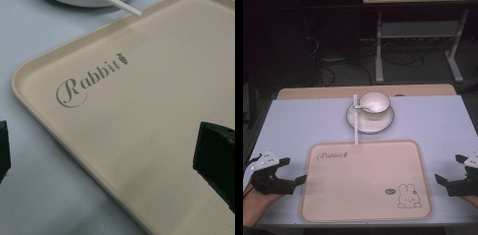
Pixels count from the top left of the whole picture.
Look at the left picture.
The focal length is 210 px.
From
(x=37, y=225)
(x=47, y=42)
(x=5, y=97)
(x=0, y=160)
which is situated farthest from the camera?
(x=47, y=42)

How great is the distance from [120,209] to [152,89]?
0.411ft

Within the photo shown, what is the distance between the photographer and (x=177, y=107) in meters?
0.220

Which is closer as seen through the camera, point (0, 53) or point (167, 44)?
point (0, 53)

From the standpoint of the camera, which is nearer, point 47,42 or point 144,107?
point 144,107

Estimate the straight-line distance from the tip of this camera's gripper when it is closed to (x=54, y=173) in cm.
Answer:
6.5

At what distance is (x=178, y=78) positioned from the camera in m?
0.247

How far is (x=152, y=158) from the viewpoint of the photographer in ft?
0.584

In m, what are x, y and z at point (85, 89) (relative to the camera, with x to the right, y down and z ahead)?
(-0.032, -0.028, 0.209)

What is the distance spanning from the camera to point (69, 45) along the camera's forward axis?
0.232 m

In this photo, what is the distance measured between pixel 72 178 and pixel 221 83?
19.7cm

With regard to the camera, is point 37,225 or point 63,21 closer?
point 37,225

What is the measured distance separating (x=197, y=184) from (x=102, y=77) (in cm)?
13.0

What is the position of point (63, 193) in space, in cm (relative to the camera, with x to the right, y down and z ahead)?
(-3.9, 5.4, 14.6)

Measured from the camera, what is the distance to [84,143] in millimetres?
172

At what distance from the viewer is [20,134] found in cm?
16.5

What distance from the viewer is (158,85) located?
0.767 ft

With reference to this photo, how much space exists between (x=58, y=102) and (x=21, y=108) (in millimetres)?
34

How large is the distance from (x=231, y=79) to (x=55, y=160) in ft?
0.716

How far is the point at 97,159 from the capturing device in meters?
0.166

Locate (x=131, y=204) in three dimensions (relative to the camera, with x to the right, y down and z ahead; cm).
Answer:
(0.9, 6.1, 15.2)

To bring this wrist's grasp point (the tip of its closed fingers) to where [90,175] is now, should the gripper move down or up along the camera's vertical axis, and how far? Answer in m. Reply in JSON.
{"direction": "down", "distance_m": 0.036}

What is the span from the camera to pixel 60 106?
0.622ft

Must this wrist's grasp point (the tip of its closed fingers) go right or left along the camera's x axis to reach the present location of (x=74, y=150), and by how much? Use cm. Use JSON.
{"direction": "left", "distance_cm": 2.5}

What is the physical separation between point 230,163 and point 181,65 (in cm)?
19.9

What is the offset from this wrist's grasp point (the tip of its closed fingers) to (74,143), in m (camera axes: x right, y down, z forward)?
(-0.026, 0.014, 0.057)

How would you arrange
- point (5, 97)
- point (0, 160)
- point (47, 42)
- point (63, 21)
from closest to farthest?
point (0, 160), point (5, 97), point (47, 42), point (63, 21)
